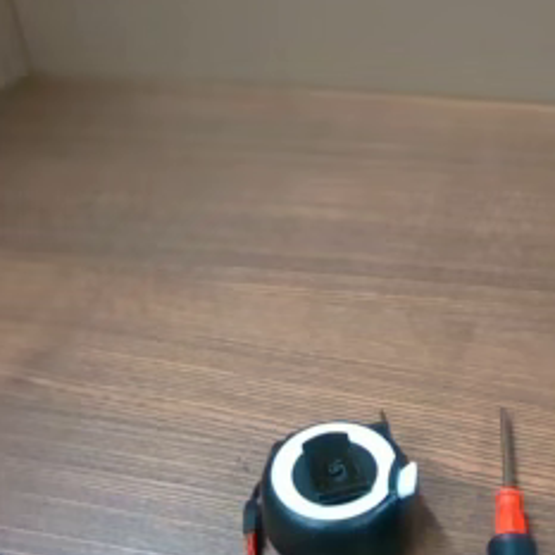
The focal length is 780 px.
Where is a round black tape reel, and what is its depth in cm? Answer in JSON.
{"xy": [341, 477], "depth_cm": 27.3}
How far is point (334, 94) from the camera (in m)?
0.633
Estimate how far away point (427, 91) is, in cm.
62.4
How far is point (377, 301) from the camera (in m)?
0.406
